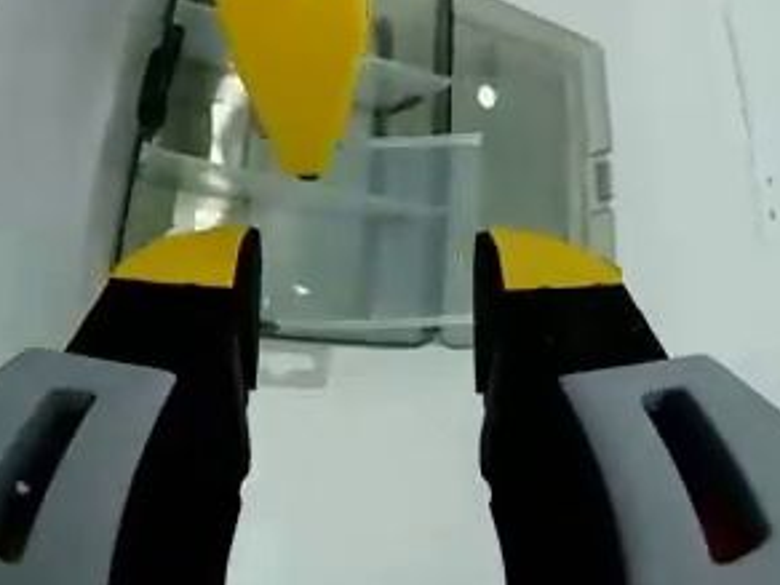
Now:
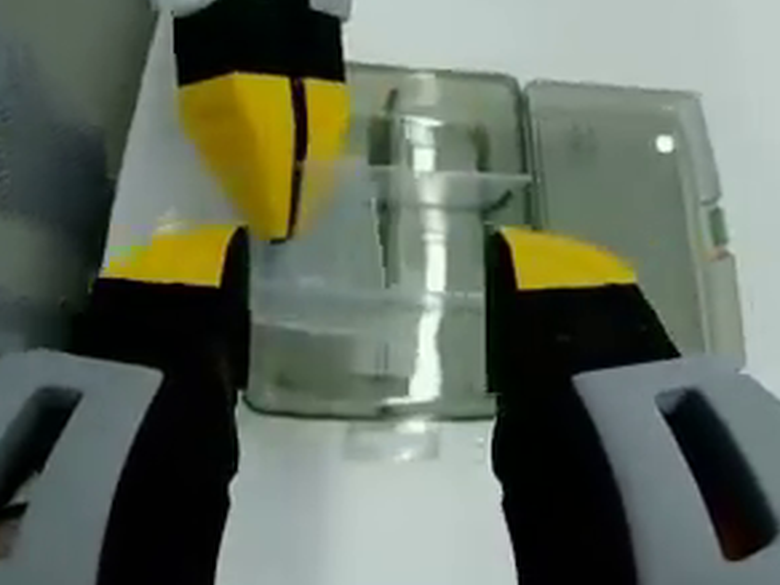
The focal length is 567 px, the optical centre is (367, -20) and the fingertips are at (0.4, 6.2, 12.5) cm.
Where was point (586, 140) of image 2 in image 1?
[498, 59]
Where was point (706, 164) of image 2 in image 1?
[600, 116]
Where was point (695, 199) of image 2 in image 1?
[585, 146]
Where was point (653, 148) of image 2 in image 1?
[554, 85]
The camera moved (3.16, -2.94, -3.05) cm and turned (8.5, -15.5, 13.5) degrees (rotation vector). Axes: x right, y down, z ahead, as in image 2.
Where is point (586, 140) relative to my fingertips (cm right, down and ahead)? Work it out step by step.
In image 1: (498, 59)
Lens distortion: too large to triangulate
Depth by eye ≈ 26.5 cm
Right of the camera ≈ 11.1 cm
Down from the camera ≈ 8.1 cm
From the fingertips = (right, down, depth) − fingertips = (11.1, 8.1, 26.5) − (0.4, 6.2, 12.5) = (10.7, 1.9, 14.0) cm
Between the fingers? no
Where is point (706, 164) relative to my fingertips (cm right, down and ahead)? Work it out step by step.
In image 1: (600, 116)
Lens distortion: too large to triangulate
Depth by eye ≈ 25.6 cm
Right of the camera ≈ 18.4 cm
Down from the camera ≈ 10.0 cm
From the fingertips = (right, down, depth) − fingertips = (18.4, 10.0, 25.6) − (0.4, 6.2, 12.5) = (18.0, 3.8, 13.1) cm
Between the fingers? no
